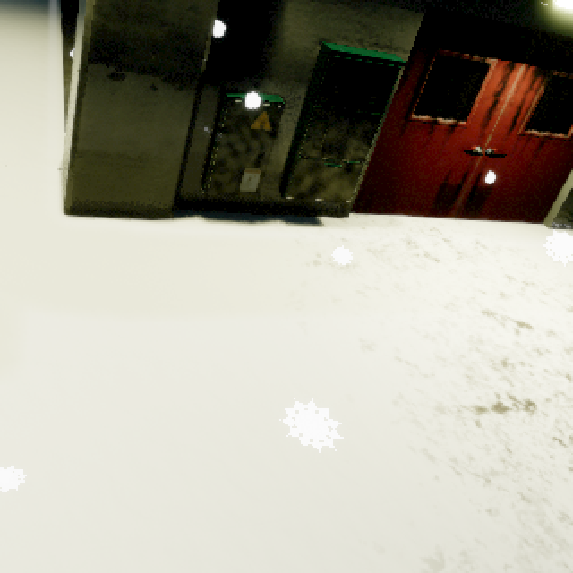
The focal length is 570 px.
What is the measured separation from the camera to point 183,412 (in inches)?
148

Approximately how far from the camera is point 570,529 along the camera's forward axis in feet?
13.0

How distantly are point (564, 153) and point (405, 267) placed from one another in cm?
286

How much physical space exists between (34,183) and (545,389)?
478cm

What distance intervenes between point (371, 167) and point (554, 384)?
2645 millimetres

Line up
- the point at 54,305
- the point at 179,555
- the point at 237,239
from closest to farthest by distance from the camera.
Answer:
the point at 179,555, the point at 54,305, the point at 237,239

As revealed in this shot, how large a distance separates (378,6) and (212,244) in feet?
8.62

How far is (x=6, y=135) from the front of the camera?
18.9 feet

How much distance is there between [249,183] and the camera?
212 inches

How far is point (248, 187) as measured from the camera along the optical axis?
17.7 feet

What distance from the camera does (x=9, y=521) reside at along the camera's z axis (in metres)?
2.97

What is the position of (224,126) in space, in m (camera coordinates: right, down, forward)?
(-0.55, -1.44, 4.88)

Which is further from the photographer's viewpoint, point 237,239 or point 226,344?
point 237,239

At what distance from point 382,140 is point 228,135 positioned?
184 cm

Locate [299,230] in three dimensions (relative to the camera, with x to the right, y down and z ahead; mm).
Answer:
(129, -616, 5876)

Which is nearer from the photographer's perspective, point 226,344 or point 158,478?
point 158,478

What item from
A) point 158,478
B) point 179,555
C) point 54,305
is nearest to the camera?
point 179,555

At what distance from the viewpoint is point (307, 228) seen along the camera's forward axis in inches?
234

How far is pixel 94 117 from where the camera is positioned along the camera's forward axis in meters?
4.42

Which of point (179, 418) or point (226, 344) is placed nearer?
point (179, 418)

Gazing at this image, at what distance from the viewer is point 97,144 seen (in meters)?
4.59

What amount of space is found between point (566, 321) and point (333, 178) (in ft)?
8.67

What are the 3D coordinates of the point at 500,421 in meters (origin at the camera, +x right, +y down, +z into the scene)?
(1.54, 0.92, 4.52)
